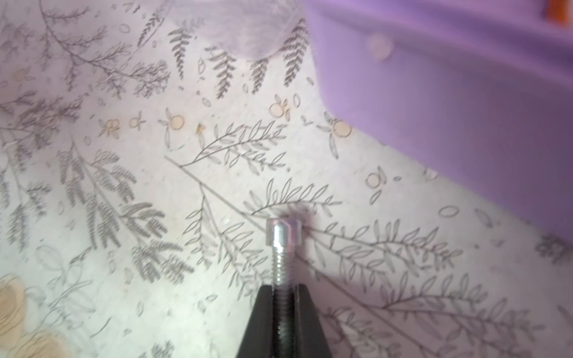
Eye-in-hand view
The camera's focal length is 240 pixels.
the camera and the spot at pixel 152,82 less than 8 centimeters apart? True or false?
False
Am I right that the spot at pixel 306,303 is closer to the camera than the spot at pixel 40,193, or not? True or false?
True
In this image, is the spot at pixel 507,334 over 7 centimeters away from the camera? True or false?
True
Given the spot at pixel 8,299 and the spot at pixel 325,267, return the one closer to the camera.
The spot at pixel 325,267
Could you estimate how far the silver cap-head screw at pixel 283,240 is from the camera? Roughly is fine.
10 centimeters
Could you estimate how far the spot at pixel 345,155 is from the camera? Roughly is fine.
11 centimeters
